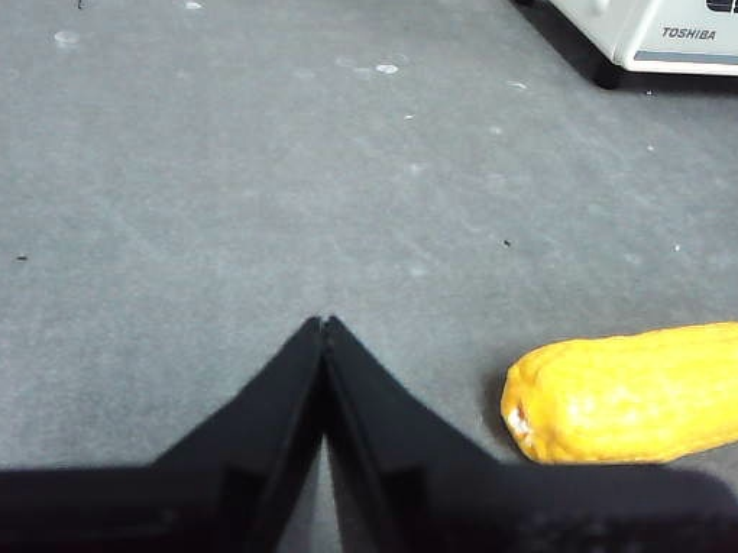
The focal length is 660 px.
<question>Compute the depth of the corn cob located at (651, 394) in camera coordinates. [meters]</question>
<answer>approximately 0.208 m</answer>
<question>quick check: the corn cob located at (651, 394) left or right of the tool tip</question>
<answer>right</answer>
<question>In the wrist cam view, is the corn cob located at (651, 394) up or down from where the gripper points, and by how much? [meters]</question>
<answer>down 0.058 m</answer>
